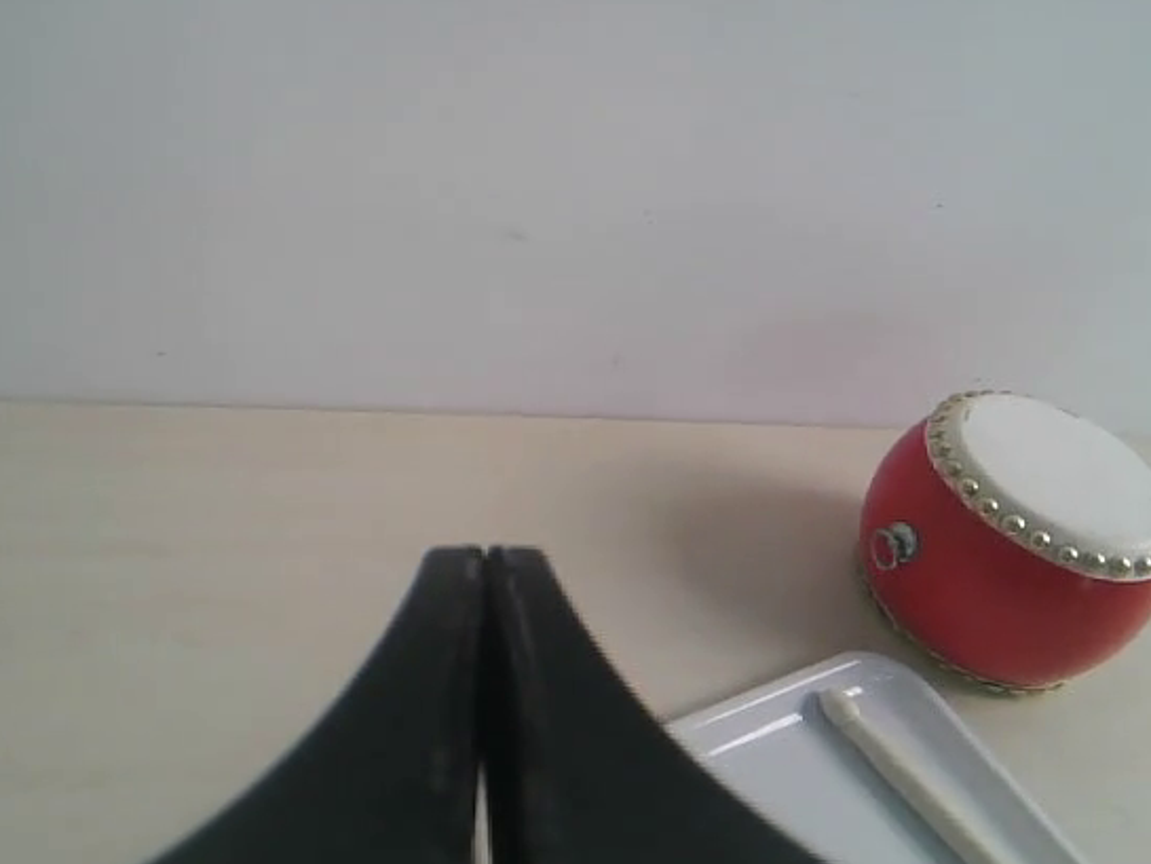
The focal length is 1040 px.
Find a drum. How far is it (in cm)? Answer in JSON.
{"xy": [1016, 543], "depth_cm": 50.8}
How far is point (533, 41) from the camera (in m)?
0.516
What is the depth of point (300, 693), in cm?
47.4
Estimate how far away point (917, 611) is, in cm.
55.5
